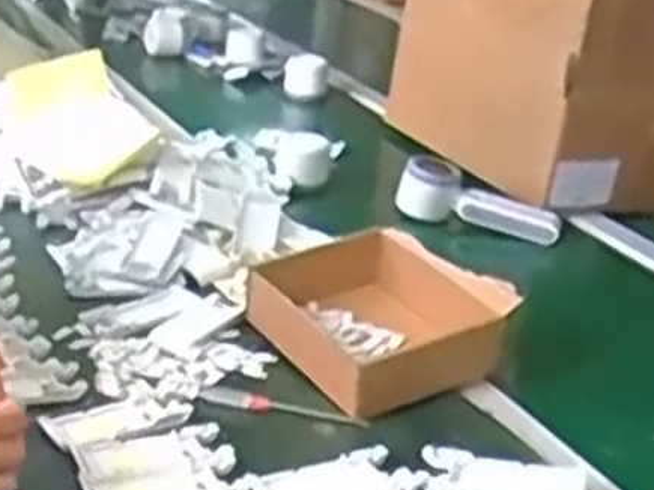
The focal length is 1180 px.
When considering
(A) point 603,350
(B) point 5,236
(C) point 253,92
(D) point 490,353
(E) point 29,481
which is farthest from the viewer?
(C) point 253,92

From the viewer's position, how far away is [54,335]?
902 millimetres

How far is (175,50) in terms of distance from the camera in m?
1.732

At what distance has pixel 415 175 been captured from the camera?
3.965 feet

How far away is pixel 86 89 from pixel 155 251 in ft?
0.907

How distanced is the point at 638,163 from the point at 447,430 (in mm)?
586

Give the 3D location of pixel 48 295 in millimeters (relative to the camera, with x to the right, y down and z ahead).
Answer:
(-233, 42, 971)

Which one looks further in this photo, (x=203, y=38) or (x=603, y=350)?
(x=203, y=38)

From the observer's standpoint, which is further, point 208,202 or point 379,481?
point 208,202

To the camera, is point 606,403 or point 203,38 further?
point 203,38

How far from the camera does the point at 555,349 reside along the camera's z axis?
1.247 m

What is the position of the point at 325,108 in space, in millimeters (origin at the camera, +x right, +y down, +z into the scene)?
(-3, -180, 1570)

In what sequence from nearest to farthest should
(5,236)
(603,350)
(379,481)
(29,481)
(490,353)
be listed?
(29,481), (379,481), (490,353), (5,236), (603,350)

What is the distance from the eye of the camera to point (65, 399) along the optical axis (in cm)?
84.4

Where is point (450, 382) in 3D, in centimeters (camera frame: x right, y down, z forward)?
(8.9, 10.1, 87.7)

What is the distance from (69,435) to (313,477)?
0.167m

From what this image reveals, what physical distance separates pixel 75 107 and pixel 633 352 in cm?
62.7

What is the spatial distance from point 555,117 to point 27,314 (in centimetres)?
60.2

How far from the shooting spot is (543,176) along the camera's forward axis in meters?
1.259

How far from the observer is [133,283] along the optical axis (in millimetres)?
1002

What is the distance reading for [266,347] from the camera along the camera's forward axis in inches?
37.63

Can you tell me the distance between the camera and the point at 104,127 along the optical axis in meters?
1.242

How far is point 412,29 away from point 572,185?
30.5cm
